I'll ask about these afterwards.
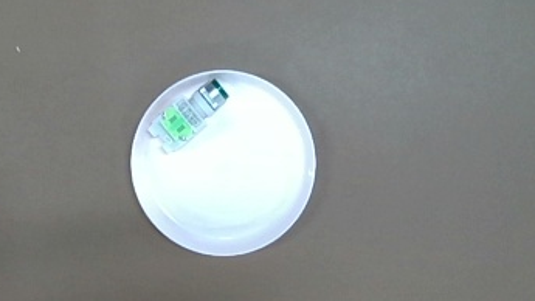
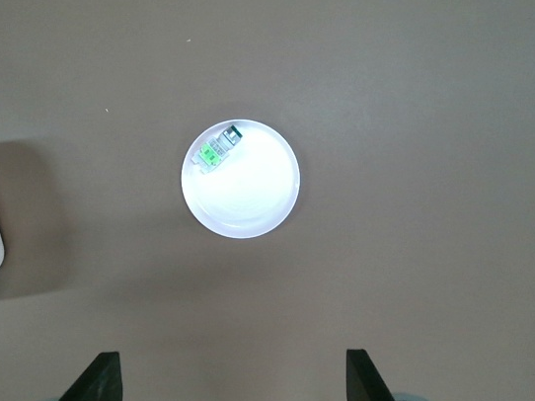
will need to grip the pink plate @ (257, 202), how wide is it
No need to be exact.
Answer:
about 19 cm
